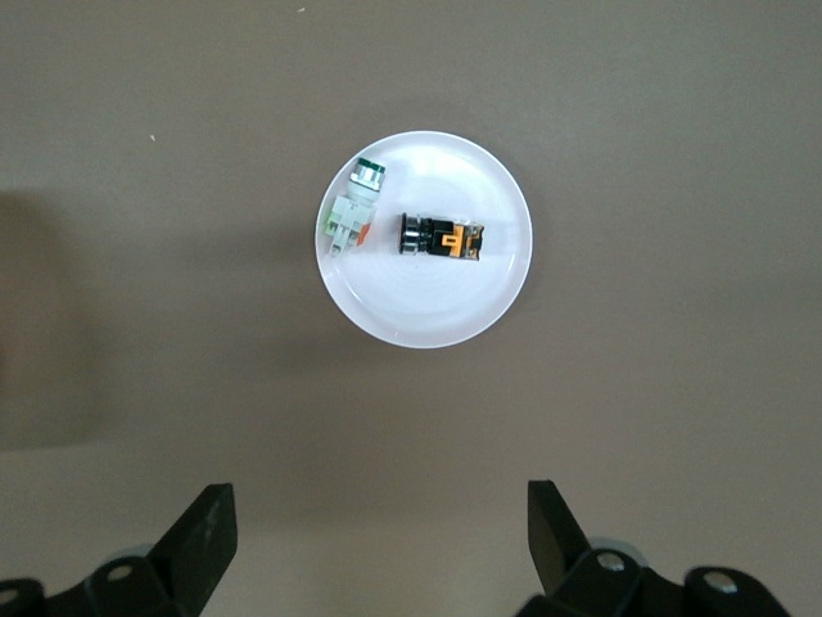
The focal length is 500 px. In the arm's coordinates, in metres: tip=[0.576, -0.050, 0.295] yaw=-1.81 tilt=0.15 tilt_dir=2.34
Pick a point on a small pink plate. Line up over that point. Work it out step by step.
Small pink plate: at (424, 327)
Spot straight below the gripper: (424, 298)
Error right in the picture: about -0.001 m
Error up in the picture: about -0.026 m
Picture right, in the arm's axes = (cos(yaw), sin(yaw)) = (cos(-1.81), sin(-1.81)) = (-0.237, -0.972)
Picture up, in the arm's axes = (-sin(yaw), cos(yaw)) = (0.972, -0.237)
Move = error right * picture right + error up * picture up = -0.001 * (-0.237, -0.972) + (-0.026) * (0.972, -0.237) = (-0.025, 0.007) m
New position = tip + move = (0.576, -0.050) + (-0.025, 0.007) = (0.551, -0.043) m
Length of the move = sqrt((-0.025)^2 + 0.007^2) = 0.026 m
Lined up already (within 0.02 m)? 0.026 >= 0.02, so no
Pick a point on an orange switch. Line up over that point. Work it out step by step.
Orange switch: at (441, 238)
Spot straight below the gripper: (424, 298)
Error right in the picture: about 0.016 m
Error up in the picture: about 0.057 m
Picture right, in the arm's axes = (cos(yaw), sin(yaw)) = (cos(-1.81), sin(-1.81)) = (-0.237, -0.972)
Picture up, in the arm's axes = (-sin(yaw), cos(yaw)) = (0.972, -0.237)
Move = error right * picture right + error up * picture up = 0.016 * (-0.237, -0.972) + 0.057 * (0.972, -0.237) = (0.052, -0.029) m
New position = tip + move = (0.576, -0.050) + (0.052, -0.029) = (0.628, -0.079) m
Length of the move = sqrt(0.052^2 + (-0.029)^2) = 0.060 m
Lined up already (within 0.02 m)? 0.060 >= 0.02, so no
